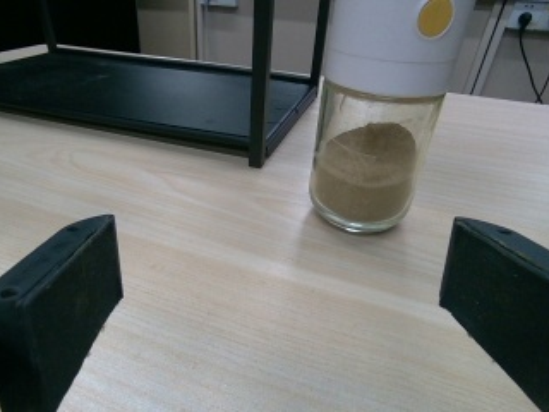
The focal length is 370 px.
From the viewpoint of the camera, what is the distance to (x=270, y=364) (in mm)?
146

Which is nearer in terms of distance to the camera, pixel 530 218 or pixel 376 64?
pixel 376 64

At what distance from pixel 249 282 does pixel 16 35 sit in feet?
4.25

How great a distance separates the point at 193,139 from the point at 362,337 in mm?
219

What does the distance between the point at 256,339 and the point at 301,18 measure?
162.4cm

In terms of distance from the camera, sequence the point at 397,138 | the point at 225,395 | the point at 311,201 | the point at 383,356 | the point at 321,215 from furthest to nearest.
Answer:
the point at 311,201
the point at 321,215
the point at 397,138
the point at 383,356
the point at 225,395

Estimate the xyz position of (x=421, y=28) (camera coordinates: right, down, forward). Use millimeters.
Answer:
(59, -72, 155)

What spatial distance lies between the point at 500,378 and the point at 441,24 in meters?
0.14

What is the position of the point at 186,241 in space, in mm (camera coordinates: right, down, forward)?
(-49, 20, 204)

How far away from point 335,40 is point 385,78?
0.100 feet

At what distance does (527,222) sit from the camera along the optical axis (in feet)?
0.81

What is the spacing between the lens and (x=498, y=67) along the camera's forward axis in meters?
1.43

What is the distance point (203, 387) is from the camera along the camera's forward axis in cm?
13.5

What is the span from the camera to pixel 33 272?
0.06m

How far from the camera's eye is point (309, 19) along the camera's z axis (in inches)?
60.64

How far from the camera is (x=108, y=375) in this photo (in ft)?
0.44

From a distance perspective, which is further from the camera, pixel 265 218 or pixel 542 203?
pixel 542 203

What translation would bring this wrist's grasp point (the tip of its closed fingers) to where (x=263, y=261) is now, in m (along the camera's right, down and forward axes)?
(-0.006, 0.023, 0.082)

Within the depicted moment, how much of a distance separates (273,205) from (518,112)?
1.166 feet

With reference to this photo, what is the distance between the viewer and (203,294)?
173 mm

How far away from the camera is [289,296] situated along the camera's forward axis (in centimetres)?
17.7

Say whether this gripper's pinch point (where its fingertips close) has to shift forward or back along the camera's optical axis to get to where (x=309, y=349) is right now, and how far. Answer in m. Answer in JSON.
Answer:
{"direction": "forward", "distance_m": 0.040}

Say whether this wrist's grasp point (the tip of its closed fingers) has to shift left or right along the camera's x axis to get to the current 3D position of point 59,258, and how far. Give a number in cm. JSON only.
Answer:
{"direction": "left", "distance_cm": 4.0}

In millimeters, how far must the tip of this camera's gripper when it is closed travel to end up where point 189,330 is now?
72

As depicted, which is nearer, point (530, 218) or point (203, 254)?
point (203, 254)

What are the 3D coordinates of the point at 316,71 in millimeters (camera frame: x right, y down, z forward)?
(47, -153, 427)

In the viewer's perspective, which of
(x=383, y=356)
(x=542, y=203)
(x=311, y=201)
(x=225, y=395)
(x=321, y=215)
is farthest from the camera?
(x=542, y=203)
